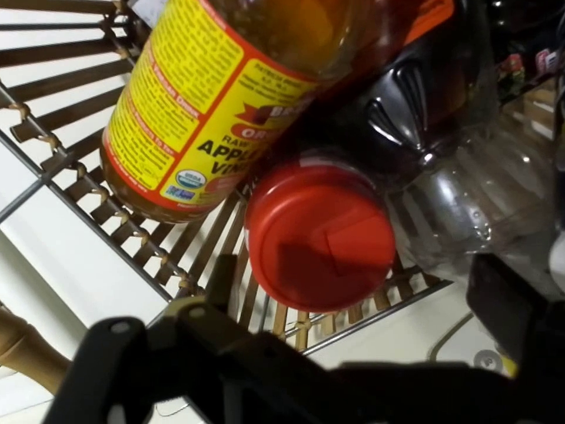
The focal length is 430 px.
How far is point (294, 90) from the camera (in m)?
0.158
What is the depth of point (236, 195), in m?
0.298
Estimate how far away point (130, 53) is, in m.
0.258
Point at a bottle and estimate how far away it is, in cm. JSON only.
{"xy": [239, 58], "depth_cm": 14.5}
